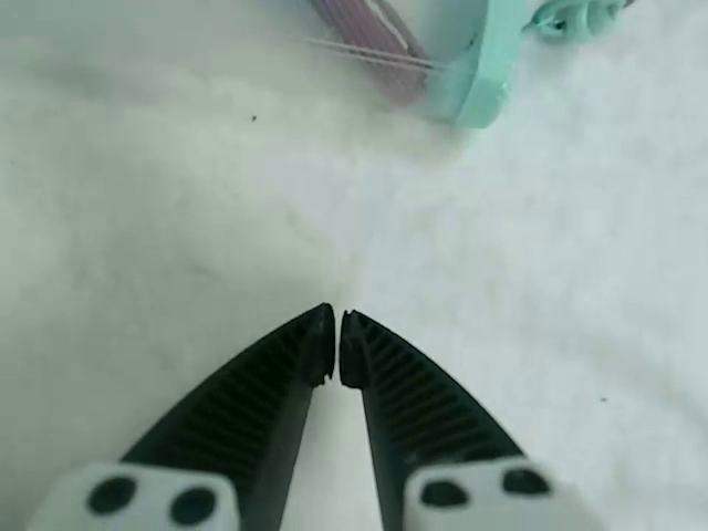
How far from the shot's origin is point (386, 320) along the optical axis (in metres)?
0.168

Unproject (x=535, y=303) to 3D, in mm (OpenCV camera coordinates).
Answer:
(62, 14, 180)

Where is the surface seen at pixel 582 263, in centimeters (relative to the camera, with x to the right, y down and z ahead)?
(8.0, -0.1, 18.5)

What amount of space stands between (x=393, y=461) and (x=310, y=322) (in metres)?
0.051

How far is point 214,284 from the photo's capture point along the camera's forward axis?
0.160 metres

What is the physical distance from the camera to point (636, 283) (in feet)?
0.610

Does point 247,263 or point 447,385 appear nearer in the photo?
point 447,385

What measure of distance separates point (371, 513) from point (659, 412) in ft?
0.350

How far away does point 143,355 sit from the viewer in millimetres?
154

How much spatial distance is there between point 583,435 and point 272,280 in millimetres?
119

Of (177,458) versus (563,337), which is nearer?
(177,458)

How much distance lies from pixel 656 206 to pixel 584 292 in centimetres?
4.7

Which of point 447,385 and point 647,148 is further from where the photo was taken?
point 647,148

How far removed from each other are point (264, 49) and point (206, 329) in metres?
0.097

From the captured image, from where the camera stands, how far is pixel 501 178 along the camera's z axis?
186 mm

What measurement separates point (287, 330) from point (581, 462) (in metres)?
0.116

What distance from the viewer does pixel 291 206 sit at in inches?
6.63

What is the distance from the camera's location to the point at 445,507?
0.246 ft

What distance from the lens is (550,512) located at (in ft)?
0.241

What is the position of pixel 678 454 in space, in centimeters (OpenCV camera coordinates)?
(10.9, 6.6, 17.4)

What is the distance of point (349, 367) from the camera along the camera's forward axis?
0.126 m
